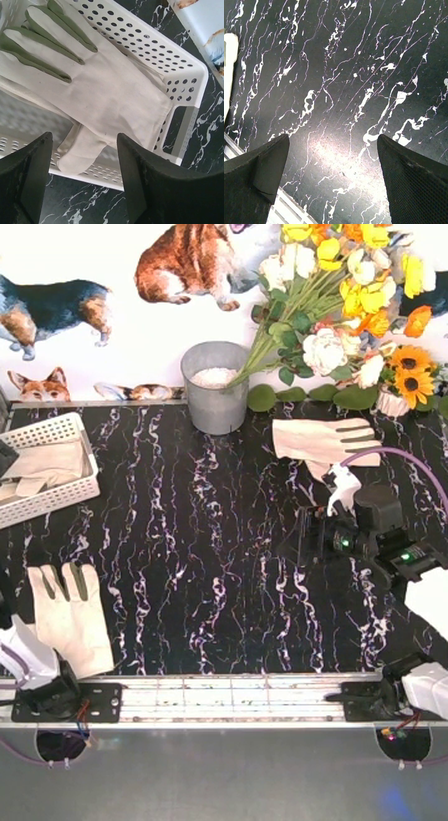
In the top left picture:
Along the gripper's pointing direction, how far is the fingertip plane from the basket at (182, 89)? 141 mm
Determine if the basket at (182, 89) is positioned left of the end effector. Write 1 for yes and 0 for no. 0
